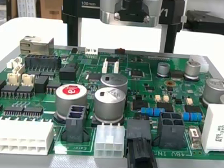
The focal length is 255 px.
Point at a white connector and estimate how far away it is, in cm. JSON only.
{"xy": [111, 141], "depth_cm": 12.7}
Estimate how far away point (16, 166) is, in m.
0.116
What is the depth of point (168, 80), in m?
0.216
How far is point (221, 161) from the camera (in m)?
0.135
